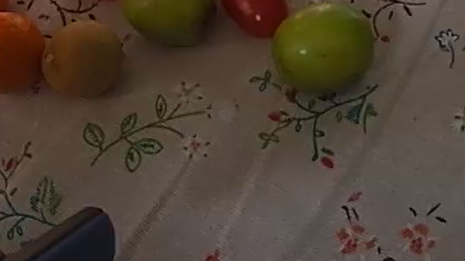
Does the green fruit at pixel (322,49) span more than 7 cm in width? Return a boolean.
=> False
Which way should someone move the green fruit at pixel (322,49) so it appears centred left-to-right in the photo, with the camera unchanged?
=> left
